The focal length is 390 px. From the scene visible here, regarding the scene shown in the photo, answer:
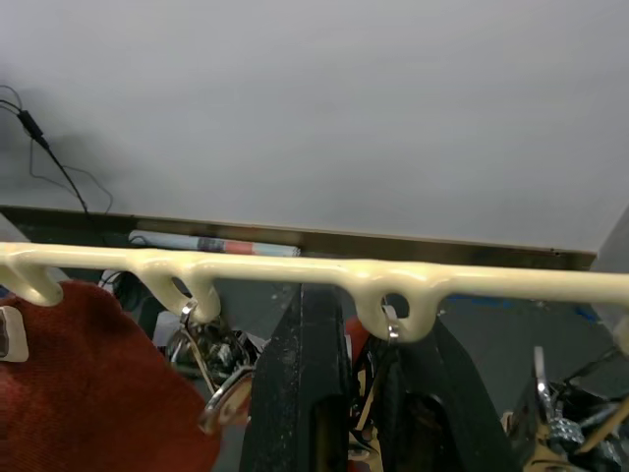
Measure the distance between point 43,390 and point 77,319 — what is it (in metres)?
0.02

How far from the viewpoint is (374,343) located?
3.08 inches

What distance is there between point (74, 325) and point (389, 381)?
9.2 cm

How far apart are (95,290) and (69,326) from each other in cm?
1.7

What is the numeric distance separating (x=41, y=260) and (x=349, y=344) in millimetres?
65

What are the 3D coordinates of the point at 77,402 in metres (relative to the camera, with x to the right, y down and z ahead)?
(-0.067, 0.047, 0.109)

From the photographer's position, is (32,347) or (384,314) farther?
(32,347)

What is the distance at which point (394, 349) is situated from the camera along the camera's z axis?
0.231 ft

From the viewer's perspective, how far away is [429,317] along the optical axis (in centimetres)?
6.9

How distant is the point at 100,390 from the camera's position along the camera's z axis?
0.384 feet

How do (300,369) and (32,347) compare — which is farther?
(32,347)

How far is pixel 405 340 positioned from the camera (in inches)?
2.82

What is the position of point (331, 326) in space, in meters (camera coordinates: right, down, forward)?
(0.004, 0.017, 0.072)

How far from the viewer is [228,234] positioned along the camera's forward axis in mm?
1131

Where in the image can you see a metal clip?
[391,329]

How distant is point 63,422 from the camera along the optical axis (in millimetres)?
105

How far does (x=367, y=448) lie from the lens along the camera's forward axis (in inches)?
3.02
